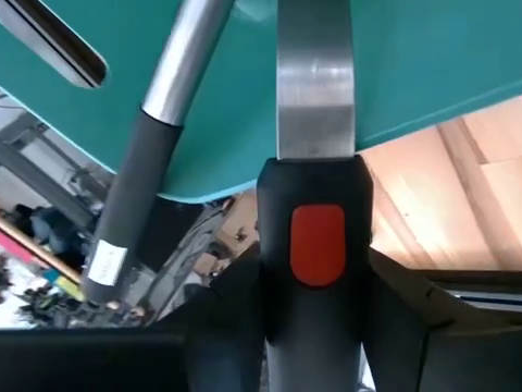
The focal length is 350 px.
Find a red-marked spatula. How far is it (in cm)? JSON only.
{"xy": [315, 242], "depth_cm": 8.1}
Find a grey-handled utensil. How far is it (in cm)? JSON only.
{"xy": [161, 98], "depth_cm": 13.0}
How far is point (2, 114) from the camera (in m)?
2.492
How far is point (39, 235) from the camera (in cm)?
232.3
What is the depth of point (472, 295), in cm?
27.8
